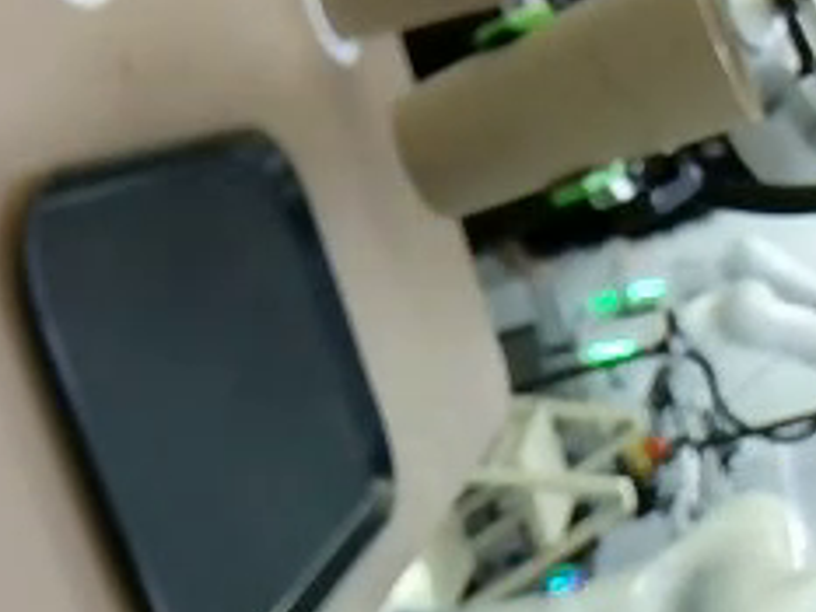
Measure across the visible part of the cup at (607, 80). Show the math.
Physical size ≈ 16.2 cm
Edges: (408, 160), (730, 32)
Size in the image = sqrt((730 - 408)^2 + (160 - 32)^2) = 347 px
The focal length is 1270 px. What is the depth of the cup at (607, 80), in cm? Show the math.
Depth = focal length * physical size / size in the image = 1270 * 16.2 / 347 = 59.3 cm
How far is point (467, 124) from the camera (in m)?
0.58
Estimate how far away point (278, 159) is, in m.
0.79
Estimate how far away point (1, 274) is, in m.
0.50
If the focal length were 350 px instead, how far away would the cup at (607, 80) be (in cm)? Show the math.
Depth = focal length * physical size / size in the image = 350 * 16.2 / 347 = 16.3 cm
